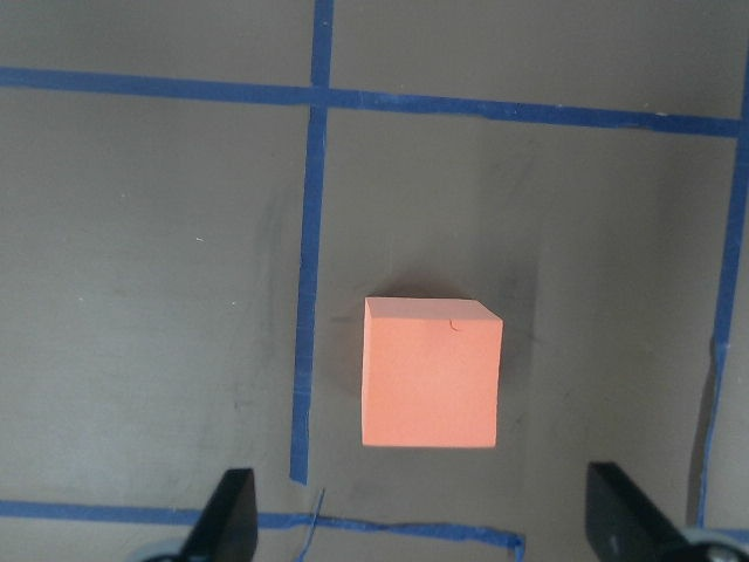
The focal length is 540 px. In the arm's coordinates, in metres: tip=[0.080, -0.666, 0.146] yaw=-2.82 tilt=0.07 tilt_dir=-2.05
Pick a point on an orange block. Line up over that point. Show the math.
Orange block: at (432, 372)
Going straight down, the gripper lands at: (395, 398)
Error right in the picture: about 0.016 m
Error up in the picture: about 0.011 m
Picture right, in the arm's axes = (cos(yaw), sin(yaw)) = (cos(-2.82), sin(-2.82)) = (-0.949, -0.316)
Picture up, in the arm's axes = (-sin(yaw), cos(yaw)) = (0.316, -0.949)
Move = error right * picture right + error up * picture up = 0.016 * (-0.949, -0.316) + 0.011 * (0.316, -0.949) = (-0.012, -0.015) m
New position = tip + move = (0.080, -0.666) + (-0.012, -0.015) = (0.068, -0.681) m
Distance to move = sqrt((-0.012)^2 + (-0.015)^2) = 0.019 m
Lined up before moving (within 0.02 m)? 0.019 < 0.02, so yes
